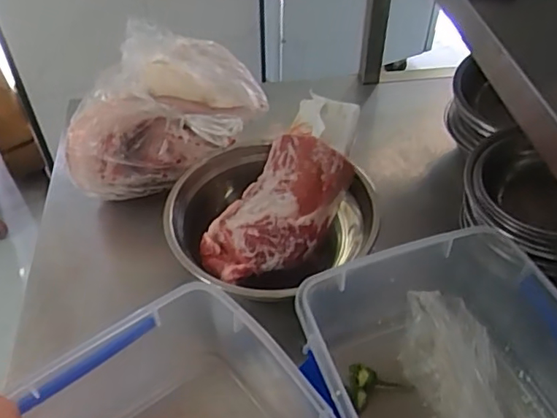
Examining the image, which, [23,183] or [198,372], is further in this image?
[23,183]

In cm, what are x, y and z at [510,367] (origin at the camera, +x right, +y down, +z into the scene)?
(24.6, 16.8, 59.1)

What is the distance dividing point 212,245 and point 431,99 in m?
0.50

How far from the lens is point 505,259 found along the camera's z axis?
22.94 inches

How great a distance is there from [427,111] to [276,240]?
1.482 ft

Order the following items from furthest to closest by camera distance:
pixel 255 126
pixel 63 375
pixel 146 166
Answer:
pixel 255 126 → pixel 146 166 → pixel 63 375

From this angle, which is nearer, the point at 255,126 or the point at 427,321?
the point at 427,321

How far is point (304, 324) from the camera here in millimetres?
504

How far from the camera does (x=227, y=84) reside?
0.74m

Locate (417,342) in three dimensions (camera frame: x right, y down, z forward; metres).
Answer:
(0.148, 0.142, 0.594)

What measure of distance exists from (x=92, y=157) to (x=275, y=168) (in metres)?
0.22

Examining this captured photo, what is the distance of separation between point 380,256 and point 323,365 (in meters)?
0.14

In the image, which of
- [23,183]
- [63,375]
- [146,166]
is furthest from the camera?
[23,183]

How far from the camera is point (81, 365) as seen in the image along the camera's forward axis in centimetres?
50.1

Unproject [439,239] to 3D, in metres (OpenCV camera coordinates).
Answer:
(0.165, 0.031, 0.571)

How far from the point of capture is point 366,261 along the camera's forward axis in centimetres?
55.7

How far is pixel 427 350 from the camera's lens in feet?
1.94

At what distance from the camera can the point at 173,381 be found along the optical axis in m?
0.61

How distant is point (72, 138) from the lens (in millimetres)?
675

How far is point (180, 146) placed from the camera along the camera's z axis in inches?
27.72

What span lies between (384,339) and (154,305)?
0.835ft

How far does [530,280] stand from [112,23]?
140.2 cm

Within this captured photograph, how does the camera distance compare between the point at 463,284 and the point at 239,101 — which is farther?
the point at 239,101
